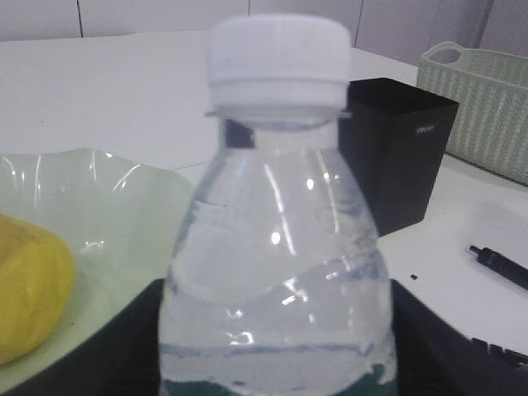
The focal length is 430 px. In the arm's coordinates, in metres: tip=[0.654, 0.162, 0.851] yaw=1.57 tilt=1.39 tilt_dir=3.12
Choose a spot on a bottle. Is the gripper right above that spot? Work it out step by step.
Bottle: pixel (277, 335)
Spot straight below the gripper: (274, 312)
Gap right in the picture ~ -0.001 m
Gap up in the picture ~ -0.023 m
Picture right, in the arm's axes = (cos(yaw), sin(yaw)) = (cos(1.57), sin(1.57)) = (0.001, 1.000)
Picture up, in the arm's axes = (-sin(yaw), cos(yaw)) = (-1.000, 0.001)
Move = gap right * picture right + gap up * picture up = -0.001 * (0.001, 1.000) + (-0.023) * (-1.000, 0.001) = (0.023, -0.001) m
New position = tip + move = (0.654, 0.162) + (0.023, -0.001) = (0.677, 0.161) m
Length of the move = sqrt(0.023**2 + (-0.001)**2) = 0.023 m
Lined up (within 0.02 m)? 0.023 >= 0.02, so no
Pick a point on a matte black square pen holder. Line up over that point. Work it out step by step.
Matte black square pen holder: pixel (394, 134)
Spot straight below the gripper: (274, 312)
Gap right in the picture ~ 0.082 m
Gap up in the picture ~ 0.179 m
Picture right, in the arm's axes = (cos(yaw), sin(yaw)) = (cos(1.57), sin(1.57)) = (0.001, 1.000)
Picture up, in the arm's axes = (-sin(yaw), cos(yaw)) = (-1.000, 0.001)
Move = gap right * picture right + gap up * picture up = 0.082 * (0.001, 1.000) + 0.179 * (-1.000, 0.001) = (-0.179, 0.082) m
New position = tip + move = (0.654, 0.162) + (-0.179, 0.082) = (0.475, 0.244) m
Length of the move = sqrt((-0.179)**2 + 0.082**2) = 0.197 m
Lined up already (within 0.02 m)? 0.197 >= 0.02, so no
